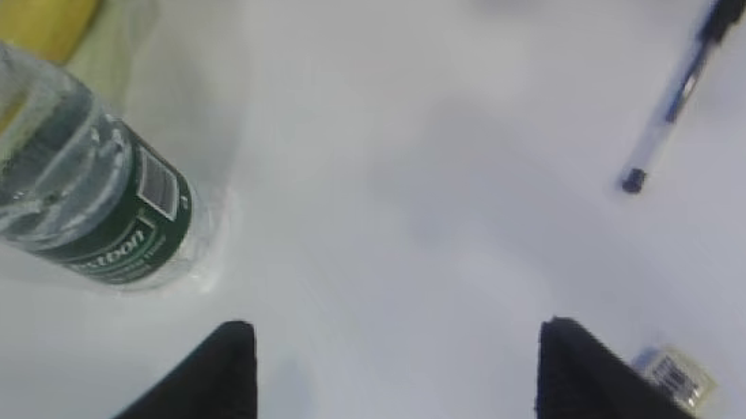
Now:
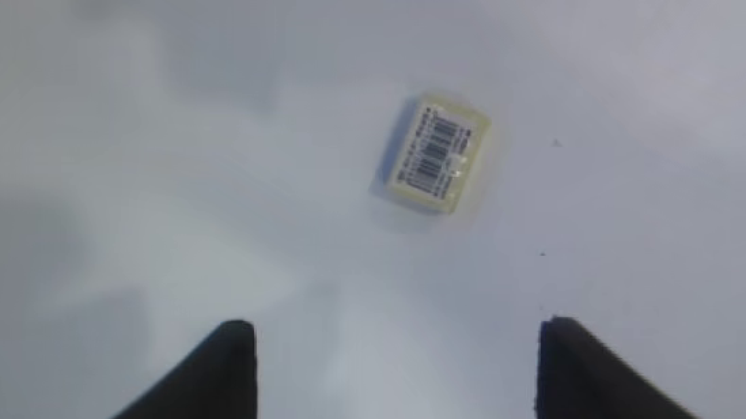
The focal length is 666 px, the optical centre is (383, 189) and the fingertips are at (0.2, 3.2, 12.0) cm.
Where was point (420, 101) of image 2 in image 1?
[661, 350]
